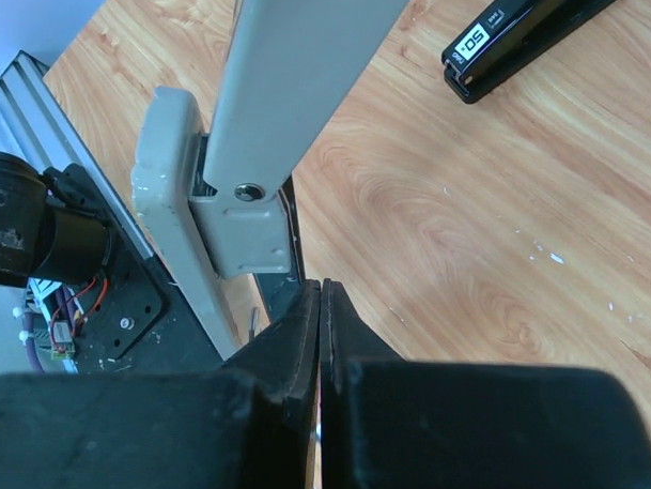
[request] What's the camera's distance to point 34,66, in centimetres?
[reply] ~53.8cm.
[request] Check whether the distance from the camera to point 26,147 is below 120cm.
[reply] Yep.
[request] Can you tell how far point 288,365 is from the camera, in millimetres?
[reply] ~80mm.
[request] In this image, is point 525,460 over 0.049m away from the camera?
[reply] Nope.
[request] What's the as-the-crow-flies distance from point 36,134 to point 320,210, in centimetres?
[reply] ~36.3cm.
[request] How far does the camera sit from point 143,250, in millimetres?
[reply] ~398mm.
